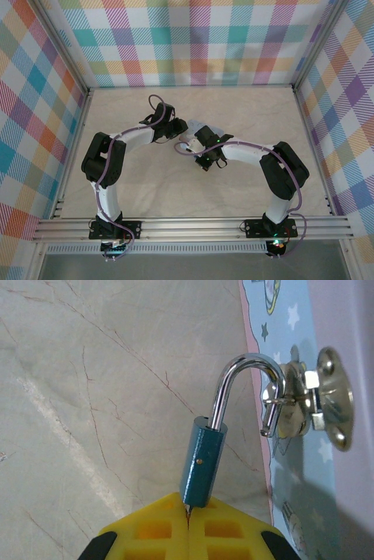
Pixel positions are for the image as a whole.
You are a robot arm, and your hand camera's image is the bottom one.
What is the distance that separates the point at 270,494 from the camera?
0.115 m

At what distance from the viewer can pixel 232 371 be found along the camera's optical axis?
2.83 inches

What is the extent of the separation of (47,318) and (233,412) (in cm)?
10.2

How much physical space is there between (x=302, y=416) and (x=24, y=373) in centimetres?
12.5

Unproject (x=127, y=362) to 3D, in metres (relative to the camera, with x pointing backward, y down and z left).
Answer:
(-0.112, -0.028, 0.028)

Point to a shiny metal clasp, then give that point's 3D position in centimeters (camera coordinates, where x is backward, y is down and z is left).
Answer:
[327, 397], at (-5.6, -0.6, -3.5)

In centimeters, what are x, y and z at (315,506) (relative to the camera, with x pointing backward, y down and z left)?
(-7.0, 2.7, -4.1)

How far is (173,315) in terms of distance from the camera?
0.361 ft

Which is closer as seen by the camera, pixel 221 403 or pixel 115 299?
pixel 221 403

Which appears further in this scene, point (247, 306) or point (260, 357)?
point (247, 306)

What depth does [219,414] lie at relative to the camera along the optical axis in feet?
0.237

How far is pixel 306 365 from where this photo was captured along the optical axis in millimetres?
64

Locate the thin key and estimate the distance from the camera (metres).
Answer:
[188, 511], 0.076 metres

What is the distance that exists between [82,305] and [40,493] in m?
0.098

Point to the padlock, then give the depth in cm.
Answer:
(201, 461), 7.2 cm

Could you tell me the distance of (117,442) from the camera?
0.115 m

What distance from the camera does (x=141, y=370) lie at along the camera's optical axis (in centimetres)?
11.2

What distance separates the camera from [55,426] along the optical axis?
11.5cm

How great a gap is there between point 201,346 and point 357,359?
7.5cm
